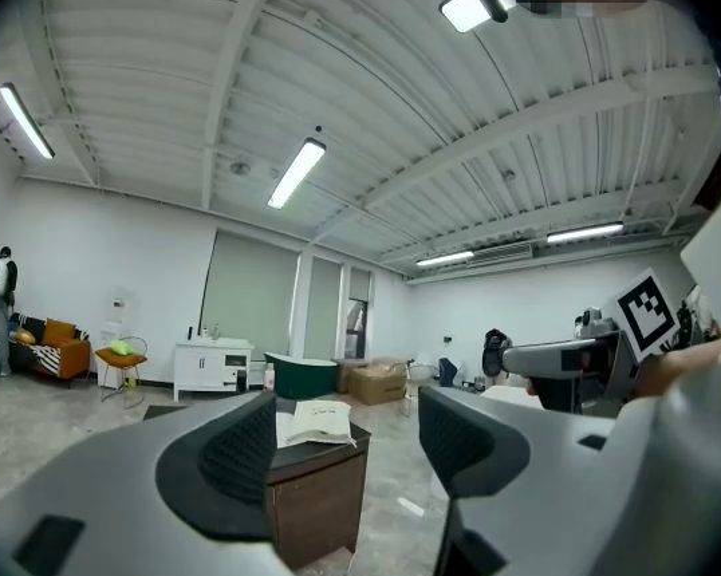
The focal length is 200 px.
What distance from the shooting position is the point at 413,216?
2.973 m

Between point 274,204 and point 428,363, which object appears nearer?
point 274,204

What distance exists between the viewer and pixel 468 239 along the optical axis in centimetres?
311.6

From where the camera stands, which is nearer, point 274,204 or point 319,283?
point 274,204

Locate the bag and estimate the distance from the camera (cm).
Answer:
(316, 419), 66.6 cm

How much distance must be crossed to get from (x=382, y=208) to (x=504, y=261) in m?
2.755

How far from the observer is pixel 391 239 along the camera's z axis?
150.86 inches

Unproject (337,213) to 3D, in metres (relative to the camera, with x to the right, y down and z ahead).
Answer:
(-0.356, -1.161, 3.031)

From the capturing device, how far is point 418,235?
139.62 inches

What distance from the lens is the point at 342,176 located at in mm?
2212

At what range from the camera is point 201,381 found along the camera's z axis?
6.474 feet

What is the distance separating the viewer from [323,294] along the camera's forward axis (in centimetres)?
401.8

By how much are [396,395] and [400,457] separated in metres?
1.586

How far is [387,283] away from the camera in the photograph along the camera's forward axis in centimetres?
507.3

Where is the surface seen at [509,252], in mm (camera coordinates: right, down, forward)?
(2736, -663, 3254)

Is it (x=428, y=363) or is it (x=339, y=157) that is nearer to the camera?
(x=339, y=157)

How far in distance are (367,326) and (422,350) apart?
5.449 feet

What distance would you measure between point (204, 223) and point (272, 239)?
1187 millimetres
